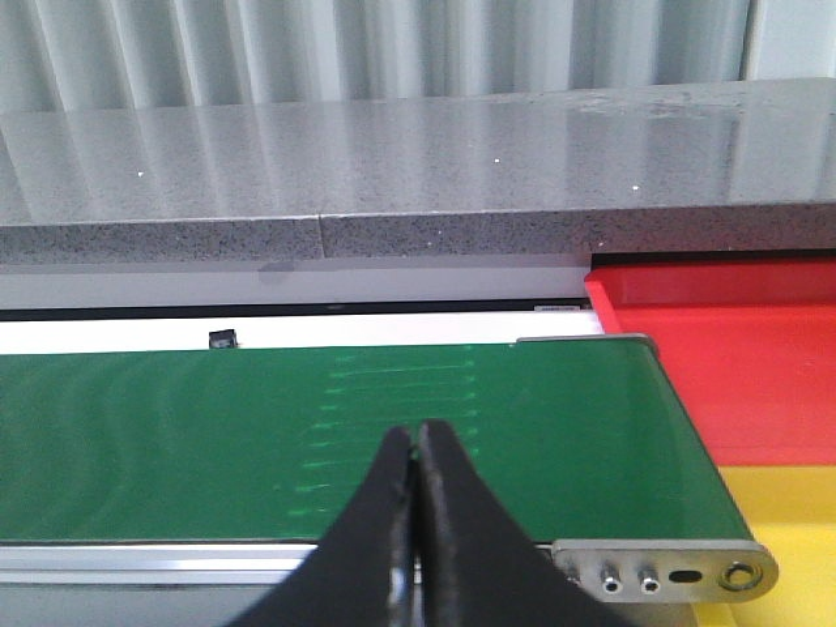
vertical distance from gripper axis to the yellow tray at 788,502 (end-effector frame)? down by 14.0 centimetres
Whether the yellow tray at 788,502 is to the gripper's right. yes
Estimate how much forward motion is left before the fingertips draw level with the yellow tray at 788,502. 17.3 centimetres
